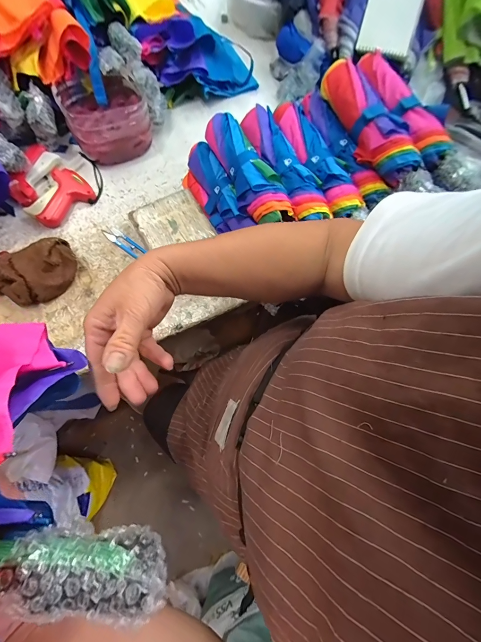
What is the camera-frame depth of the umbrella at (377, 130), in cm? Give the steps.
Edge pixels: (329, 66), (416, 169)
Physical size parallel to the image plane ≈ 21.6 cm
Apparent size = √((416 − 329)² + (169 − 66)²) = 135 px
Focal length ≈ 280 px
Depth = focal length × physical size / apparent size = 280 × 21.6 / 135 = 44.8 cm
